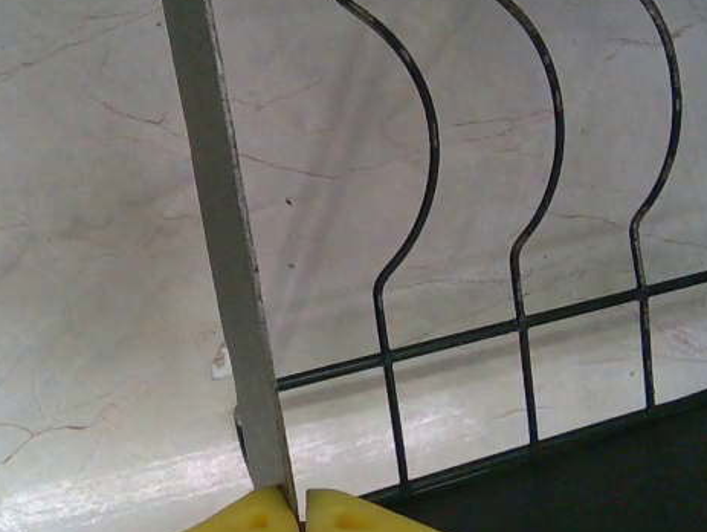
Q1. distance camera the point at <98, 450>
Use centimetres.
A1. 14.1 centimetres

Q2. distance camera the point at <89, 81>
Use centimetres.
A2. 13.3 centimetres

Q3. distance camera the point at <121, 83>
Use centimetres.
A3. 13.5 centimetres

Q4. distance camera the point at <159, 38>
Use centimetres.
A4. 13.7 centimetres

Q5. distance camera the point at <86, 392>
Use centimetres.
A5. 13.9 centimetres

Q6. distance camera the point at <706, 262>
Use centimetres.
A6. 19.9 centimetres

